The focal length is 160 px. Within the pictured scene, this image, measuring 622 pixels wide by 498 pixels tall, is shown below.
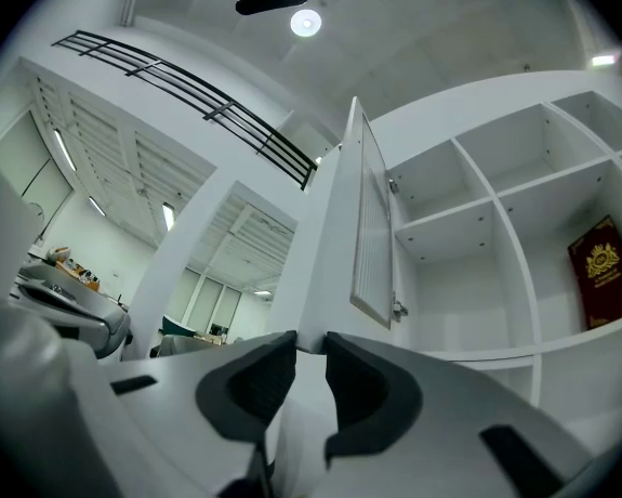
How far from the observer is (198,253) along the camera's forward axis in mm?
3930

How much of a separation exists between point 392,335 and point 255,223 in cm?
242.8

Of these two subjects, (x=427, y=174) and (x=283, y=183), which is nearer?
(x=427, y=174)

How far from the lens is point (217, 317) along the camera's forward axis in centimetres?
573.5

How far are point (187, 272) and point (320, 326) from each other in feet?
23.564

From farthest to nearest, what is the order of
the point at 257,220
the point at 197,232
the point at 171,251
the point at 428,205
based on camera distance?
the point at 257,220
the point at 197,232
the point at 171,251
the point at 428,205

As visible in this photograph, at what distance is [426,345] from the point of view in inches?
16.27

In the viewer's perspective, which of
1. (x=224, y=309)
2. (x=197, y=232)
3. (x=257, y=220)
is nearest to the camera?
(x=197, y=232)

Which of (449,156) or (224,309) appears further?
(224,309)

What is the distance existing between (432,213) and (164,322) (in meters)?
6.763

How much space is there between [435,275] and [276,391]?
2.060 feet

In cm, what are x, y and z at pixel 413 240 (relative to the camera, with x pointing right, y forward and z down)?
(31.2, 45.0, -2.6)

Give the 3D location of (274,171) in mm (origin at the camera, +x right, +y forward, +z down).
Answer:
(-417, 1742, -880)

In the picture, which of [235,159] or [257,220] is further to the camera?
[257,220]

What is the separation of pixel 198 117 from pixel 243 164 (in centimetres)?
75.6

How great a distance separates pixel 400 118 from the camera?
124.5 centimetres

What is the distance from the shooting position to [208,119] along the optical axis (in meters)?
1.510

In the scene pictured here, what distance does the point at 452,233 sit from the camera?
37.7 cm

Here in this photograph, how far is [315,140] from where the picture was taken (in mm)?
3639

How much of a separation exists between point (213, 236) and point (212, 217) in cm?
196.9

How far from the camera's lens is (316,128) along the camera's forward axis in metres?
3.139

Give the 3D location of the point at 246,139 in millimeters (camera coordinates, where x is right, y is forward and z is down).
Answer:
(-861, 1869, -1465)

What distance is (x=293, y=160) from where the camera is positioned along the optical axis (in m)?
2.438
